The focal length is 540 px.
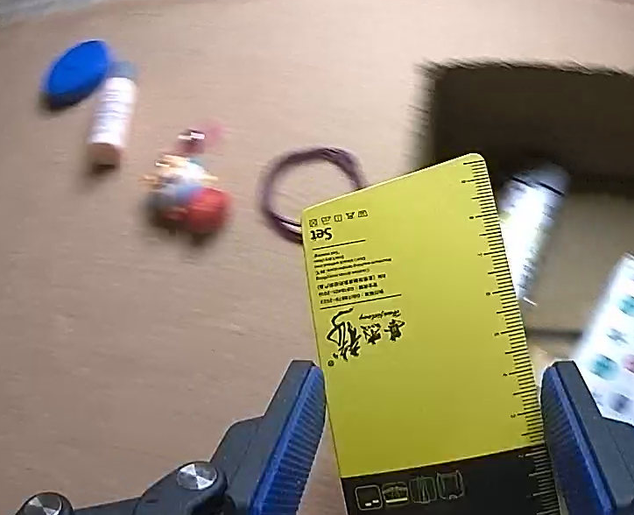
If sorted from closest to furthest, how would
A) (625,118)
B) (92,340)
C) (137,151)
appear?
(625,118)
(92,340)
(137,151)

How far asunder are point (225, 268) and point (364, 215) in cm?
12.4

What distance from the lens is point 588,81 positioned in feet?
0.604

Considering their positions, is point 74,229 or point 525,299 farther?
point 74,229

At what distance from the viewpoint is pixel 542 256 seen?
212mm

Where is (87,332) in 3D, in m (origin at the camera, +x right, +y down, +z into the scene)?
(-0.113, 0.036, 0.245)

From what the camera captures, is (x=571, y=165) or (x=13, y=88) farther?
(x=13, y=88)

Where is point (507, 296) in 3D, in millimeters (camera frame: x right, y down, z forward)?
(44, 9, 121)

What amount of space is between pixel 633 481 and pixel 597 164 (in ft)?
0.607

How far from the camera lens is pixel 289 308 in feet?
0.759

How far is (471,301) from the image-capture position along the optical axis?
0.403 feet

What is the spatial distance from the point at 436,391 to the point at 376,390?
14mm

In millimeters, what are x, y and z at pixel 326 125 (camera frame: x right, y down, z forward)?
(4, -67, 272)

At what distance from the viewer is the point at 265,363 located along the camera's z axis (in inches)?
8.75

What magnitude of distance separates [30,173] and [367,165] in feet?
0.690

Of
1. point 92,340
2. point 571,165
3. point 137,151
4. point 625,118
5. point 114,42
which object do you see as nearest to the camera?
point 625,118

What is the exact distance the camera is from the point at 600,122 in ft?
0.651

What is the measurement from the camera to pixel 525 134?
0.214 meters

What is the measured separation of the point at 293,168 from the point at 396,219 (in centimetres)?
13.9

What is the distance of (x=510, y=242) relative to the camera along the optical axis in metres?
0.206

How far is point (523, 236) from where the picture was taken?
0.206 meters

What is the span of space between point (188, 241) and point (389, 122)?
0.115 meters

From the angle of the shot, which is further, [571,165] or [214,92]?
[214,92]
